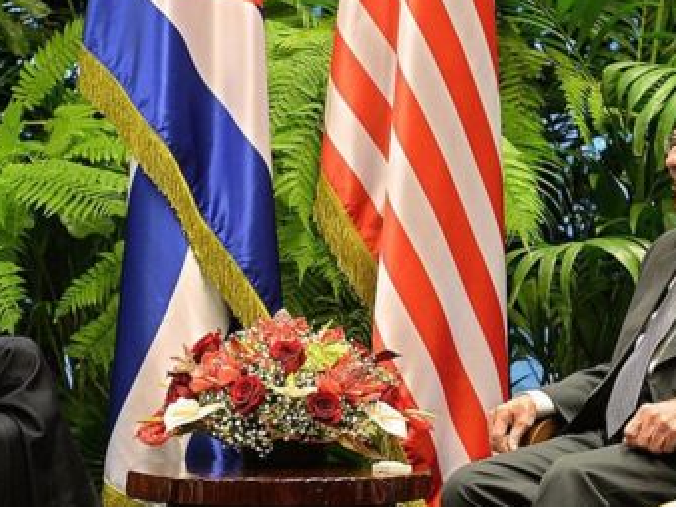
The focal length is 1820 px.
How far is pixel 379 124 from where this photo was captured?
476 cm

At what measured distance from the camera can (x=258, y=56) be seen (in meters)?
4.59

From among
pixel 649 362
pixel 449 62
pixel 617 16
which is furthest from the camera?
pixel 617 16

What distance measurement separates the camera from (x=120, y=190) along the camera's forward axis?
5005 millimetres

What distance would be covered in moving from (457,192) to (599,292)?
0.83 meters

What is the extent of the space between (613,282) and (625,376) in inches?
53.0

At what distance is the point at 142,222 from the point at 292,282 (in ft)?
2.31

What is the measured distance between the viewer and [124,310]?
178 inches

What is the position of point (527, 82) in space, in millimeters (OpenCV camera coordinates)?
(557, -502, 5388)

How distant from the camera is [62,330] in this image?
534 centimetres

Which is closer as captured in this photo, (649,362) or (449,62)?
(649,362)

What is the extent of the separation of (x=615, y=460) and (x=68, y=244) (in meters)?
2.29

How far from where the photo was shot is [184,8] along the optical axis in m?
4.56

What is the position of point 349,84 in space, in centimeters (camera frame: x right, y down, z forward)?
(3, -44, 474)

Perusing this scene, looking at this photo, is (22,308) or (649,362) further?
(22,308)

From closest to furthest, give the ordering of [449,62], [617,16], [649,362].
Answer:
1. [649,362]
2. [449,62]
3. [617,16]

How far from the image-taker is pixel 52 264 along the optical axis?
5.48 metres

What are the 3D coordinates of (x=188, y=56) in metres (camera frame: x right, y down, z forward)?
(-0.38, -0.49, 4.55)

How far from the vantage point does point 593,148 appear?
18.1ft

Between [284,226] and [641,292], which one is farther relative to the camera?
[284,226]

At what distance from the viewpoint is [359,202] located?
4.69m

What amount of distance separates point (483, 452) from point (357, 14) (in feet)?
3.88

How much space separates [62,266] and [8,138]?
527 mm
